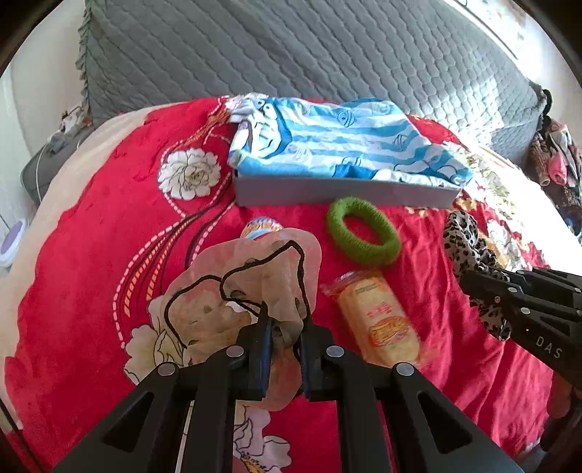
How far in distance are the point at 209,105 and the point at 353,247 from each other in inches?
16.49

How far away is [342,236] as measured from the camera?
202mm

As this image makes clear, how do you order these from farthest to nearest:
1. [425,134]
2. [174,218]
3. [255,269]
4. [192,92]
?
[192,92] > [425,134] > [174,218] > [255,269]

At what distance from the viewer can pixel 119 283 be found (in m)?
0.151

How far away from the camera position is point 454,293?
0.605 ft

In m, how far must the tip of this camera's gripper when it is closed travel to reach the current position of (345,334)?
0.062

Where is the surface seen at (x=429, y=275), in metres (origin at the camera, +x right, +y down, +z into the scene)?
(0.145, 0.027, 0.195)

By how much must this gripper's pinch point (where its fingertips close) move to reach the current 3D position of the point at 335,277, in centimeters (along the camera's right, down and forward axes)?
(4.3, -1.0, 6.3)

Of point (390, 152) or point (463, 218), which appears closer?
point (463, 218)

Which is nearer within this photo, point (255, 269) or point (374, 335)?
point (255, 269)

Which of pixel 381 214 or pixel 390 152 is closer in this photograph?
pixel 381 214

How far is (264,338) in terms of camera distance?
0.088 m

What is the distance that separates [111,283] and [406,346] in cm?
24.3

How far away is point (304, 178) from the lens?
21.6cm

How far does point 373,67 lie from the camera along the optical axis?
45.8 centimetres

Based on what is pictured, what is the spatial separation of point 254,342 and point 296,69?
638 millimetres

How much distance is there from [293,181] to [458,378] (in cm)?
24.8

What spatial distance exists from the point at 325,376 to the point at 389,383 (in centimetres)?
2.4

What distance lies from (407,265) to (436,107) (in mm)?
735

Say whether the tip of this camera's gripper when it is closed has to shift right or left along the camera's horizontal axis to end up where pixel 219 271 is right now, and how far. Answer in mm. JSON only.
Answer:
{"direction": "left", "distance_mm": 34}

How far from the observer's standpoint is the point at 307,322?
3.90 inches

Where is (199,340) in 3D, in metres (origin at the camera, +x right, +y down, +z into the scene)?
(-0.047, 0.048, 0.106)

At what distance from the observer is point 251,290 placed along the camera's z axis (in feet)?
0.346

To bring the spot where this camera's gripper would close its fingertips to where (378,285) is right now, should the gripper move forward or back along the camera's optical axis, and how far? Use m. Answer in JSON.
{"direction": "forward", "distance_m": 0.038}

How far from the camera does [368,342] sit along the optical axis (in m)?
0.141

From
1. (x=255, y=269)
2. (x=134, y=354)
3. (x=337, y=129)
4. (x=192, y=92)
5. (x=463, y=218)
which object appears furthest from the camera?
(x=192, y=92)

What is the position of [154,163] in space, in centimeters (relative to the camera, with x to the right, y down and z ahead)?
(-17.7, -11.5, 24.6)
